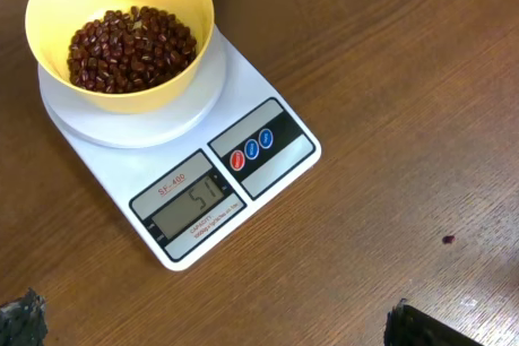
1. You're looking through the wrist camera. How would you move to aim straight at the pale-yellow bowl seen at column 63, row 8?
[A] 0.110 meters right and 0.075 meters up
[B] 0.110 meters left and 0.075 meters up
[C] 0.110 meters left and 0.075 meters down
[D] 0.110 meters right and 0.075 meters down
[B] 0.110 meters left and 0.075 meters up
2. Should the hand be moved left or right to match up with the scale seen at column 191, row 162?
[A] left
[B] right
[A] left
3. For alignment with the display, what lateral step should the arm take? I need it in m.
0.014 meters left
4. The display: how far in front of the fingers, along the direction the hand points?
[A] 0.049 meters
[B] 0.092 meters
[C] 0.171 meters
[C] 0.171 meters
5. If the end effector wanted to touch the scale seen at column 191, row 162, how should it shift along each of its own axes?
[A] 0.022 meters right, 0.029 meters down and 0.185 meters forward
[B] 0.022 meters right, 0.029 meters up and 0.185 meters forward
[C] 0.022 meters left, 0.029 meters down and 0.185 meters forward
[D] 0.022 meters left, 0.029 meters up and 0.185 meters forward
[C] 0.022 meters left, 0.029 meters down and 0.185 meters forward
